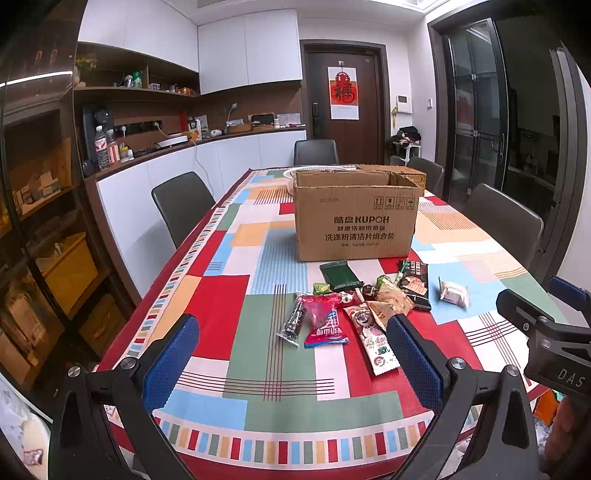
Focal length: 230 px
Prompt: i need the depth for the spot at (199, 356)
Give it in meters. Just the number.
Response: 0.262

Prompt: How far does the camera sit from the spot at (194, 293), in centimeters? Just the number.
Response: 37.3

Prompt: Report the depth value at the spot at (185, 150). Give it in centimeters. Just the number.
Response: 136.8

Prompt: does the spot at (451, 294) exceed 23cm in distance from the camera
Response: Yes.

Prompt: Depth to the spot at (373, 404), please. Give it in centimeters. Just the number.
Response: 19.3

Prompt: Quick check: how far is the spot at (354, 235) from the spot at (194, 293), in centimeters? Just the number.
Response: 30.5

